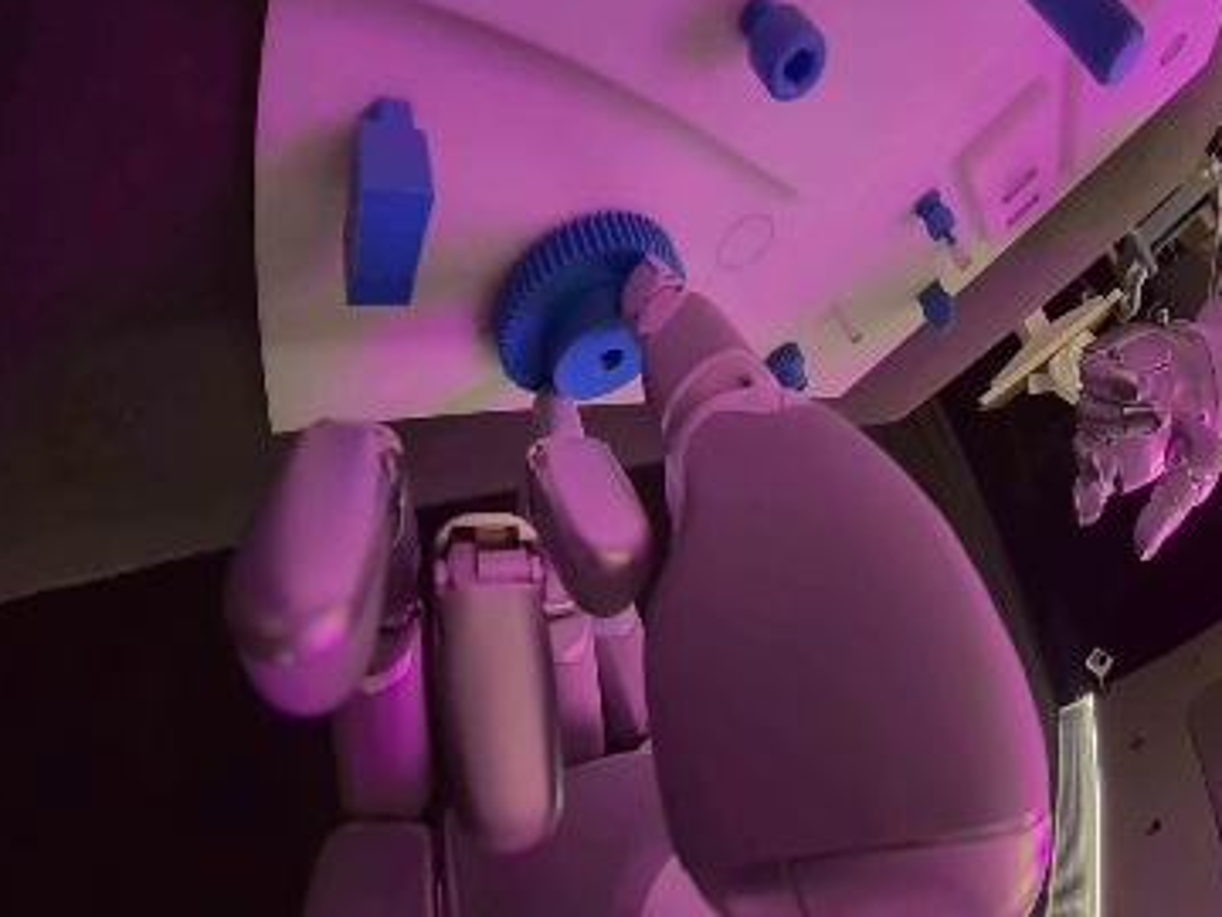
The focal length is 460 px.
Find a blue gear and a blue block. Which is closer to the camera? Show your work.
Blue gear: at (554, 320), depth: about 11.9 cm
Blue block: at (392, 191), depth: about 5.6 cm
Comparison: 5.6 < 11.9
Answer: blue block
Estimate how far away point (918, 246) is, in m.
0.211
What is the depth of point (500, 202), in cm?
9.5
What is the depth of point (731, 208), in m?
0.135
